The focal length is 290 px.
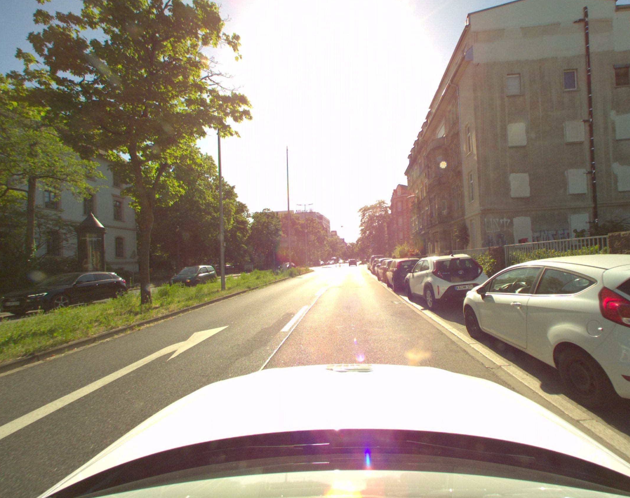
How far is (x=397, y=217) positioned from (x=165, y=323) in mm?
64038

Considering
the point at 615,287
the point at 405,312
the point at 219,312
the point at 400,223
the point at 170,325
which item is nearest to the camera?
the point at 615,287

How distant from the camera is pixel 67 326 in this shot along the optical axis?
21.9 ft

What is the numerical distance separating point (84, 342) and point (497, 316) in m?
7.27

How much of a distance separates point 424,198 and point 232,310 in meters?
33.0

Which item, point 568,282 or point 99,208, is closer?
point 568,282

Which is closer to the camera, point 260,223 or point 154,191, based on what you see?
point 154,191

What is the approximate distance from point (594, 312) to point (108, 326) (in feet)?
28.0

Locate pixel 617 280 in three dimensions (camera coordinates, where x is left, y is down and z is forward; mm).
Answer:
(-2982, 304, 2495)

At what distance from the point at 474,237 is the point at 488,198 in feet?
10.3

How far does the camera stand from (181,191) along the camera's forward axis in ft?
32.3

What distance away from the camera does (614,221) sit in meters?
17.8

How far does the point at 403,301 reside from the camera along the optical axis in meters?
10.2

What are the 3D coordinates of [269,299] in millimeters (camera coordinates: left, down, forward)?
(1709, 1953, 11280)

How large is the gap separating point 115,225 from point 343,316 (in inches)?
1410

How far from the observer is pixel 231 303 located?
10.7 m

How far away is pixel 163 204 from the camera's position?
9441mm

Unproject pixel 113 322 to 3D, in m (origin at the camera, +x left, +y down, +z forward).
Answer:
(4.56, 1.67, 7.03)

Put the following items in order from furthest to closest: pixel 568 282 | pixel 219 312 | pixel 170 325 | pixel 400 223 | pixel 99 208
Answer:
1. pixel 400 223
2. pixel 99 208
3. pixel 219 312
4. pixel 170 325
5. pixel 568 282

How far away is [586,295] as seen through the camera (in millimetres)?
2609

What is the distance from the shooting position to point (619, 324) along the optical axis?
89.6 inches

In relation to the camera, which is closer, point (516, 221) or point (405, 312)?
point (405, 312)

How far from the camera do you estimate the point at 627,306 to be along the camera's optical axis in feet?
7.52
